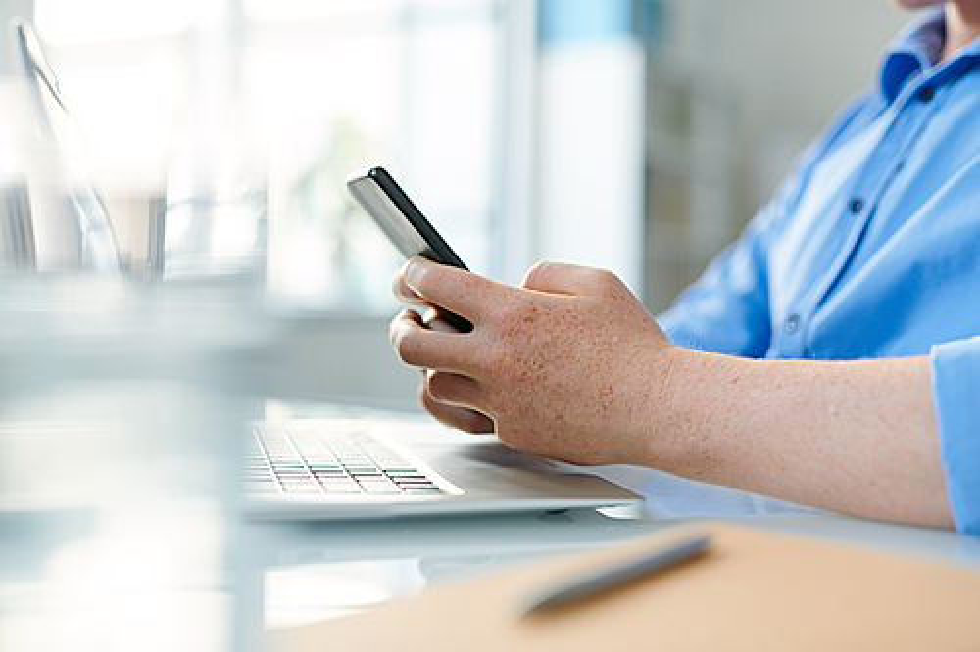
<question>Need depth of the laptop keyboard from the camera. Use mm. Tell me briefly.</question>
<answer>The laptop keyboard sits about 656 millimeters away.</answer>
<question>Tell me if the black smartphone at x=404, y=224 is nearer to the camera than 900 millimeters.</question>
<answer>yep</answer>
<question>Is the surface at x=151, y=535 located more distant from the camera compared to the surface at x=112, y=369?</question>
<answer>yep</answer>
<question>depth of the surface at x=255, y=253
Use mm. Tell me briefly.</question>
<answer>The camera is 463 millimeters from the surface at x=255, y=253.</answer>
